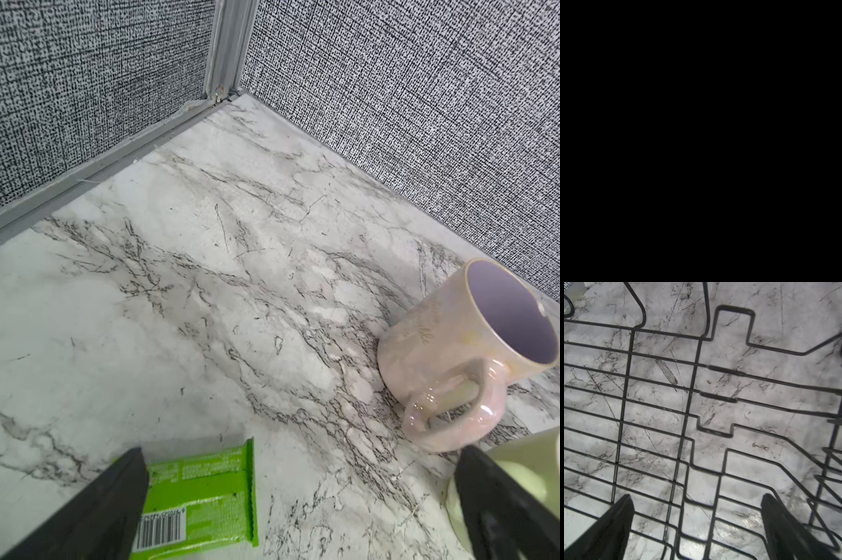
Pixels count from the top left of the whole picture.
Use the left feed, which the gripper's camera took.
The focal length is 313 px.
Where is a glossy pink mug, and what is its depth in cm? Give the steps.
Position in the image: (429, 340)
Endpoints: (403, 410), (536, 296)
Size in the image = sqrt((536 - 403)^2 + (410 - 296)^2) = 175 px
Actual size ≈ 13.6 cm
Depth = focal length * actual size / size in the image = 313 * 13.6 / 175 = 24.3 cm
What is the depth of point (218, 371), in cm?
23.6
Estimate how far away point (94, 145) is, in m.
0.359
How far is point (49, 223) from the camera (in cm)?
24.5
